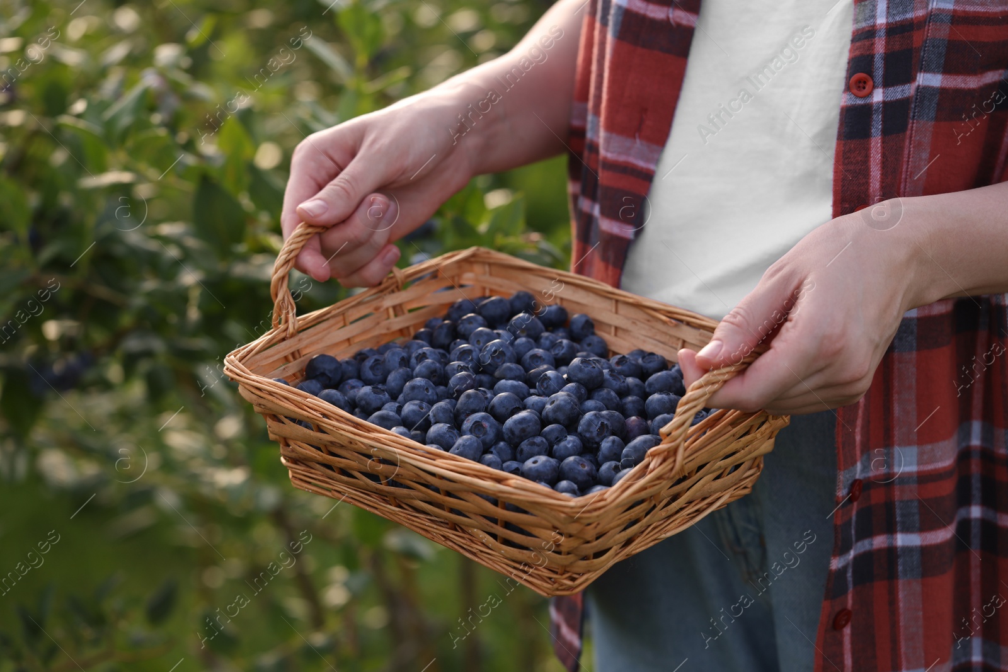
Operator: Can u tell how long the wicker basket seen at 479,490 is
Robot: 28.3cm
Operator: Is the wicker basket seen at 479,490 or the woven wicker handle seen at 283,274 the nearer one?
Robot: the wicker basket
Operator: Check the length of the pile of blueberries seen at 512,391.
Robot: 25.5cm
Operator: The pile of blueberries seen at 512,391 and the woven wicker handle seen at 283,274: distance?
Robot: 15.2cm
